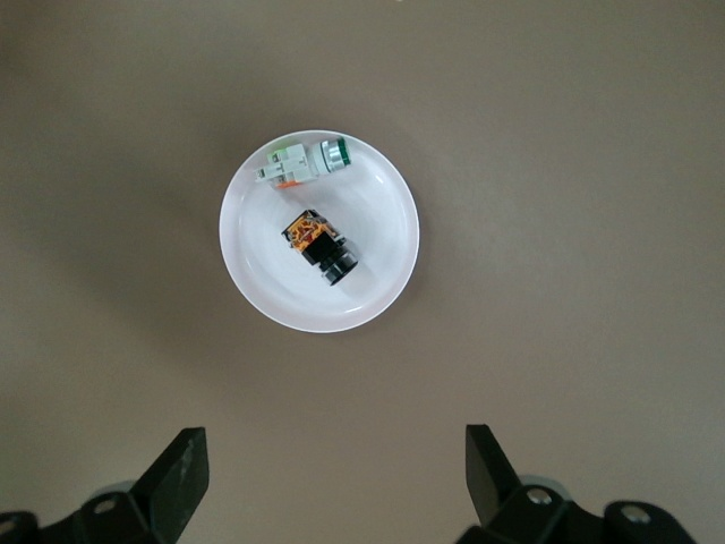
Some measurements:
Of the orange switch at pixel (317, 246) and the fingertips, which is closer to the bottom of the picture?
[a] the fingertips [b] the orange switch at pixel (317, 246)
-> a
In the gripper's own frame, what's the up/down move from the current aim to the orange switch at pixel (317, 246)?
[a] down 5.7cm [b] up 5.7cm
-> b
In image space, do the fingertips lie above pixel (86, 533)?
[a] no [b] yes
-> b
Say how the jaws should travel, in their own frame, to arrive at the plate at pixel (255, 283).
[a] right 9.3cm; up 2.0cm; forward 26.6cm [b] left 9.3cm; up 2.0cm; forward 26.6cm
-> b
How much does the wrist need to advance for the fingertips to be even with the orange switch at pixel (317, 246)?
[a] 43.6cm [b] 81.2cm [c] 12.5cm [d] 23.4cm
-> d
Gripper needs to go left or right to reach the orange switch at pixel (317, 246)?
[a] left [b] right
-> a
